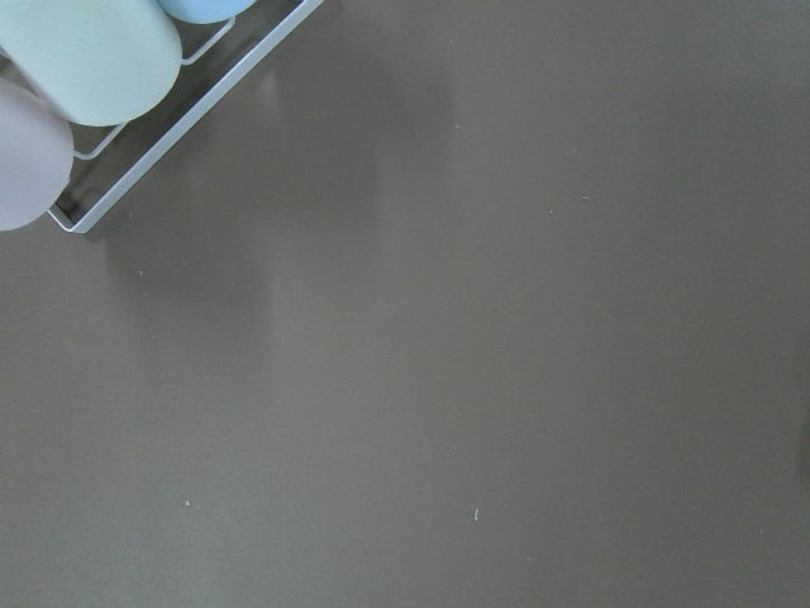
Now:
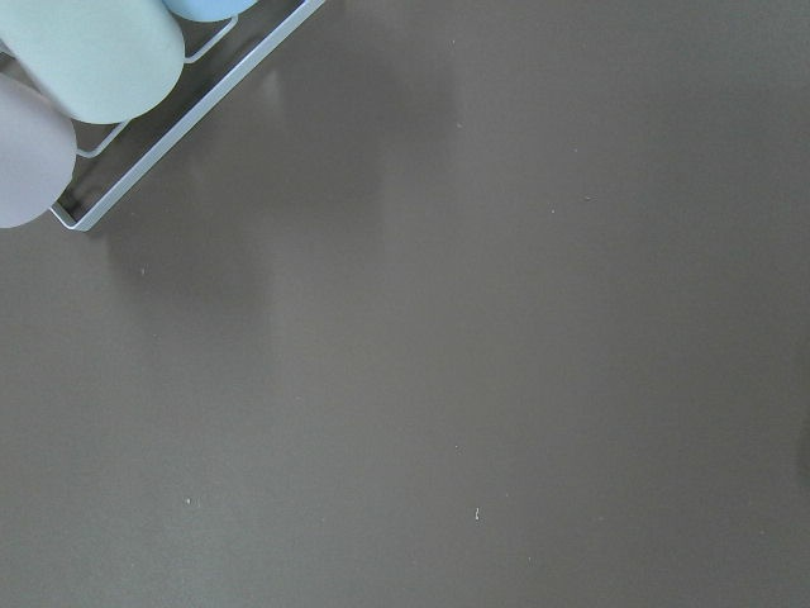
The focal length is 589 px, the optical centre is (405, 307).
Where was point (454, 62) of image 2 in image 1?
[452, 63]
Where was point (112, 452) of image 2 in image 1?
[110, 454]
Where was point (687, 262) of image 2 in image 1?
[686, 262]
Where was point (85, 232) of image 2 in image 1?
[83, 234]
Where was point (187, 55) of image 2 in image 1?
[185, 56]
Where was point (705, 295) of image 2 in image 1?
[704, 295]
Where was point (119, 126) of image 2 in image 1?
[117, 127]
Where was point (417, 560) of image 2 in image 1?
[416, 561]
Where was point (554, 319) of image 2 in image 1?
[553, 320]
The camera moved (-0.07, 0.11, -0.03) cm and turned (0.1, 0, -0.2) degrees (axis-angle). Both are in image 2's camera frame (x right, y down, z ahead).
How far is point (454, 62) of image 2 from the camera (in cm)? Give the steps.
Same point in image 1: (452, 63)
Lens distortion: small
Without the rotation = (452, 63) rotated by (-0.1, 0, 0.2) degrees = (453, 64)
Disparity in y = 64 - 62 = 2 px, too small to triangulate
Estimated depth ~ 36.7 cm
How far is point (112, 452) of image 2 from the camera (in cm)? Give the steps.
Same point in image 1: (110, 454)
Lens distortion: small
Without the rotation = (110, 454) rotated by (-0.1, 0, 0.2) degrees = (109, 454)
Disparity in x = 109 - 112 = -3 px, too small to triangulate
Estimated depth ~ 39.0 cm
